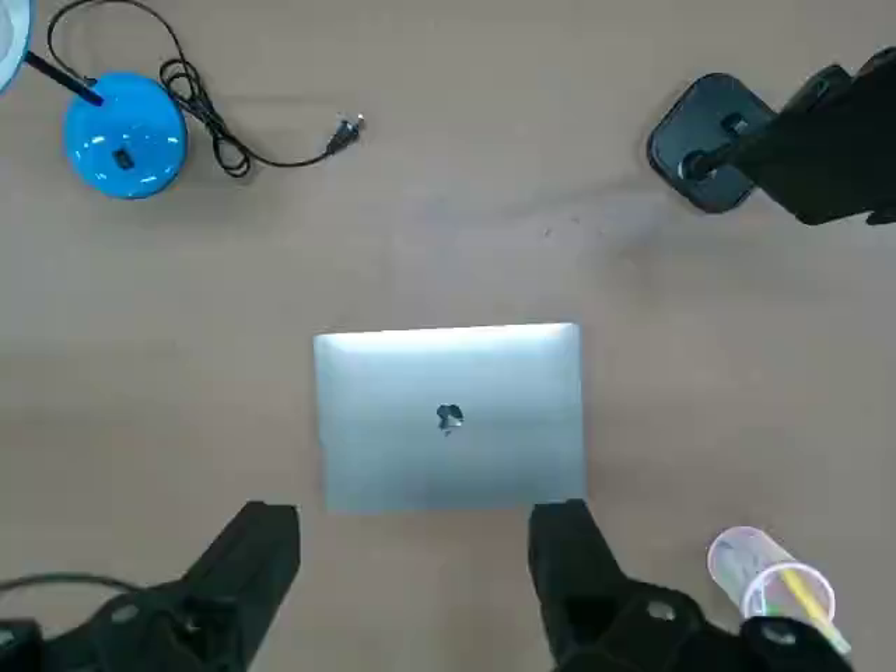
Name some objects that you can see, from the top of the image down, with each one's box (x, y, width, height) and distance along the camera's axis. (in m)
1. blue desk lamp: [0, 0, 186, 199]; 0.606 m
2. black stand: [24, 50, 80, 56]; 0.533 m
3. silver laptop: [314, 323, 273, 189]; 0.623 m
4. clear plastic cup: [707, 526, 129, 101]; 0.555 m
5. yellow pen: [780, 568, 71, 87]; 0.547 m

